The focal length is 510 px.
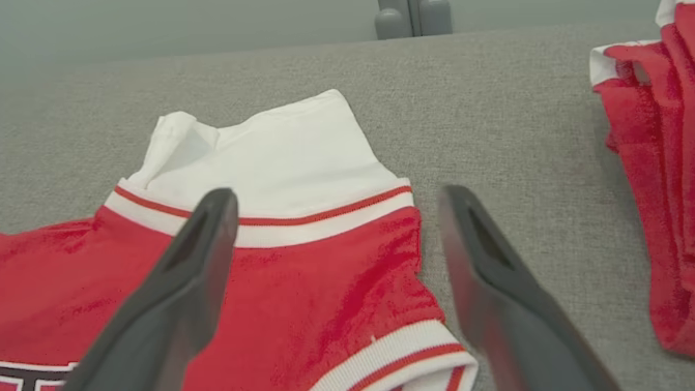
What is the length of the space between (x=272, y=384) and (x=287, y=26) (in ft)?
1.955

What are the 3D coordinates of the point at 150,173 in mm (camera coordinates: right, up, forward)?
(-100, 11, 255)

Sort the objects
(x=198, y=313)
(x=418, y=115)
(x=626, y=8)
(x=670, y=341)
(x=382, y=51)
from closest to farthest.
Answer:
(x=198, y=313) → (x=670, y=341) → (x=418, y=115) → (x=382, y=51) → (x=626, y=8)

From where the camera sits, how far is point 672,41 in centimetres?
20.0

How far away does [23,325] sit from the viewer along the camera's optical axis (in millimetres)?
216

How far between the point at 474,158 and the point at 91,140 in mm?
250

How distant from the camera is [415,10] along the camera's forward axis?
0.647 metres

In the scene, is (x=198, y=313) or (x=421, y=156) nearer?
(x=198, y=313)

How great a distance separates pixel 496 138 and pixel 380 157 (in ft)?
0.185

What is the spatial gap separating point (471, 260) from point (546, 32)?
0.872 ft

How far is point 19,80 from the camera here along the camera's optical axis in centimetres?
45.9

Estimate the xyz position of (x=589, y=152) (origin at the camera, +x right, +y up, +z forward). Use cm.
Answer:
(10.6, 1.9, 22.9)

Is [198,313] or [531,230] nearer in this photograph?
[198,313]

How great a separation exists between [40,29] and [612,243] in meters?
0.897

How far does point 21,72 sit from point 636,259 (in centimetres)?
53.1

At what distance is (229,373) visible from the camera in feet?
0.623

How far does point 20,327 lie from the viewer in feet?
0.709

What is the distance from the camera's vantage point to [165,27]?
73.8 cm

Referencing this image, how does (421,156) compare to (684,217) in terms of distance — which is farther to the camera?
(421,156)

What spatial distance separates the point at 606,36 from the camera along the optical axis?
291 millimetres

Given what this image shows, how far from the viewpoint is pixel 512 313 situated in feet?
0.260

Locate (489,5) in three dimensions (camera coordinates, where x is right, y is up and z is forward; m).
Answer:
(0.177, 0.237, 0.630)

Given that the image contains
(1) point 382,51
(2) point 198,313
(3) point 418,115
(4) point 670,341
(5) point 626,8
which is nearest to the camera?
(2) point 198,313
